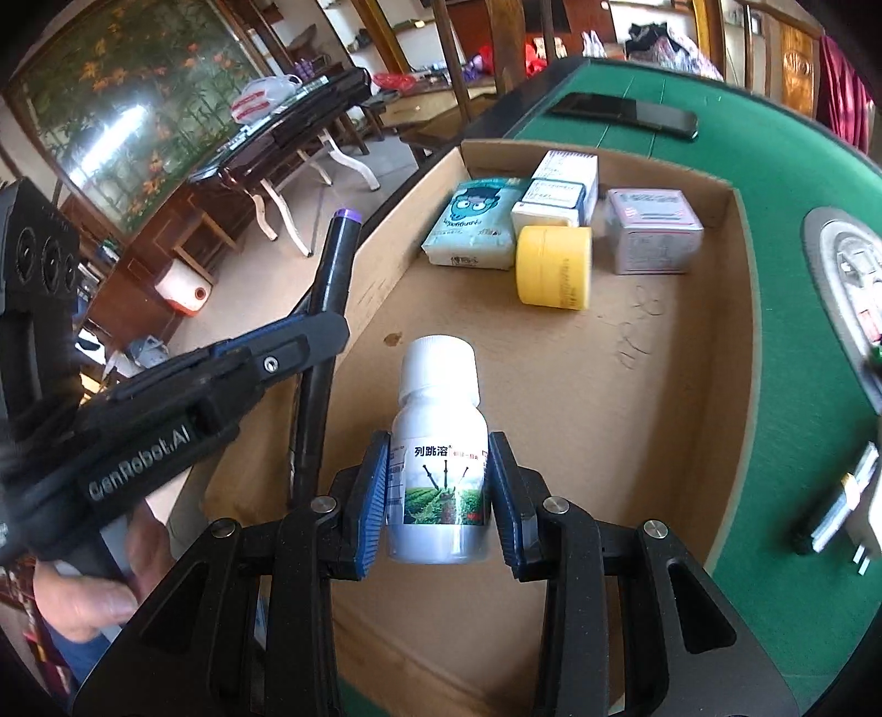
After rotating the image a quarter turn to the left, would the phone sit below or above the tissue pack? -> Above.
To get the phone sliding toward the tissue pack, which side of it do I hit, left or right, camera view? -> Right.
Using a heat-style depth colormap where near is light and far is dark, would the yellow jar or the phone be the lighter patch? Answer the yellow jar or the phone. -> The yellow jar.
If you counted objects on each side of the photo's vertical midline, which side's count, left or right, would include the grey box seen at (x=652, y=229)? -> Right.
